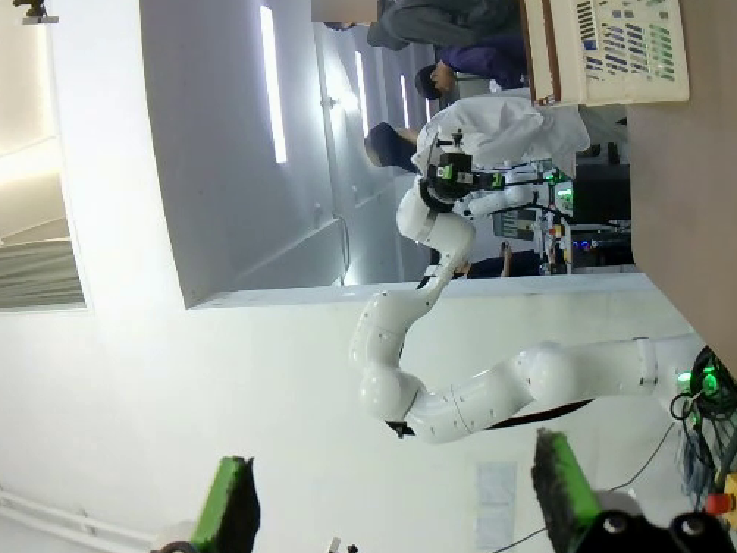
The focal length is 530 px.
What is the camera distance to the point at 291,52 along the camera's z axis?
3.65 meters

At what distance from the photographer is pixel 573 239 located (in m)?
3.37

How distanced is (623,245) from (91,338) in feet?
11.19

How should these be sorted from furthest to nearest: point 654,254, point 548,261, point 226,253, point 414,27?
point 548,261 → point 226,253 → point 414,27 → point 654,254

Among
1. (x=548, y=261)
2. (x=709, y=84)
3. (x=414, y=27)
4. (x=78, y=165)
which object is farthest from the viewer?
(x=548, y=261)

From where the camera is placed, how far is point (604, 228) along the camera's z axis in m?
3.46

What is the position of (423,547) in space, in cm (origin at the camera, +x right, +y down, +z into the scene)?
(26.6, 137.7, 242.5)

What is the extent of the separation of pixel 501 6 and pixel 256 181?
5.965 ft

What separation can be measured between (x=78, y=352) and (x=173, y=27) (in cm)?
174.9

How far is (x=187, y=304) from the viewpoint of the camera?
2.31 m

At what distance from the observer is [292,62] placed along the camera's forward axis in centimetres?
366.6

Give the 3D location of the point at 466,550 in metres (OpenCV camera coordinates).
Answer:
(0.481, 1.387, 2.388)

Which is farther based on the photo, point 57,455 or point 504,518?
point 57,455

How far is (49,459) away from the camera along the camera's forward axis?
9.637ft

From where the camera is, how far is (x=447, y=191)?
101.6 cm

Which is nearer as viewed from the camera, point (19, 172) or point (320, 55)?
point (19, 172)

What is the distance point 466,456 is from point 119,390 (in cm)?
180.4

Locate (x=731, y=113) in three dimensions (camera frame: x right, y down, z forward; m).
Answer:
(0.425, -0.201, 0.500)

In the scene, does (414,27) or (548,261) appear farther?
(548,261)

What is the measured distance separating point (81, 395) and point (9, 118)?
1.86m

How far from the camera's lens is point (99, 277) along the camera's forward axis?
2.37 m

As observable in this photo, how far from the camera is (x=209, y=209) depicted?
254.8 centimetres

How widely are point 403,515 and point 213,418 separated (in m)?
1.04
